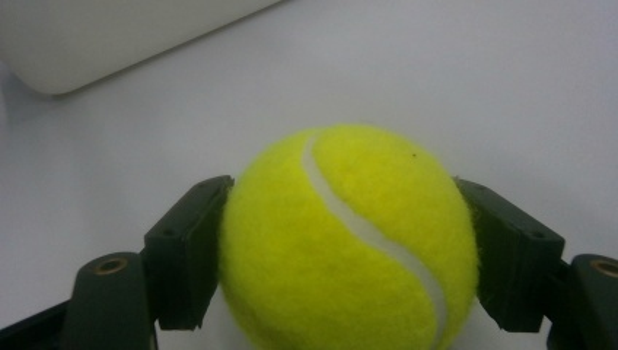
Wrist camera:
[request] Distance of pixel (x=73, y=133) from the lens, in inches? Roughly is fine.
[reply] 7 inches
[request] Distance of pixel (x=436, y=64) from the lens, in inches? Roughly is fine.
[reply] 7 inches
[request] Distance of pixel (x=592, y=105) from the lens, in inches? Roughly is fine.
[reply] 6 inches
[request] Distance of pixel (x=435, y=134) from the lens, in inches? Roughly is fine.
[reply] 6 inches
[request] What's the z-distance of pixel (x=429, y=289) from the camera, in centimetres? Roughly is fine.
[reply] 6 centimetres
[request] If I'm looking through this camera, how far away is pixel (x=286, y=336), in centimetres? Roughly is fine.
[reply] 6 centimetres
